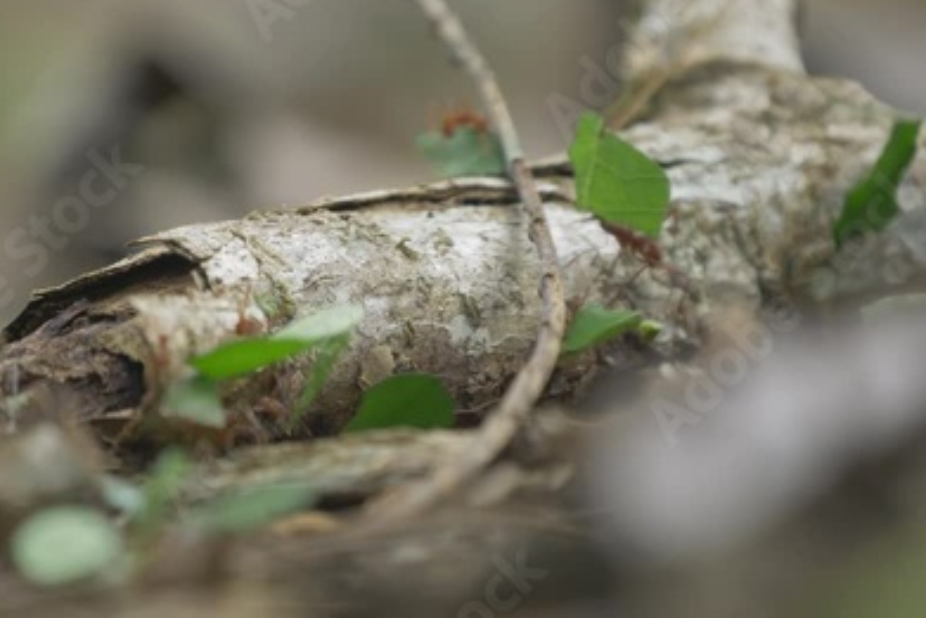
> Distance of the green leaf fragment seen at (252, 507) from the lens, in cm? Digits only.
18.5
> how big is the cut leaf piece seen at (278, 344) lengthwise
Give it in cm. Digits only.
1.7
